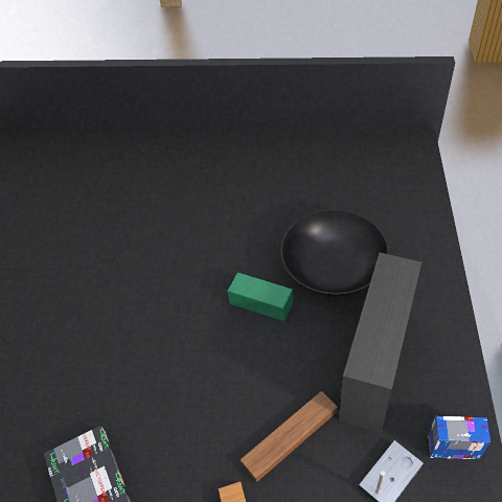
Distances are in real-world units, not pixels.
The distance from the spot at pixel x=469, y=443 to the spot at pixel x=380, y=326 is 17.8 cm.
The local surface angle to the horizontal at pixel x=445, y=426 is 0 degrees.
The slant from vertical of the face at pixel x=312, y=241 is 52 degrees.
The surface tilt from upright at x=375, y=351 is 90 degrees.
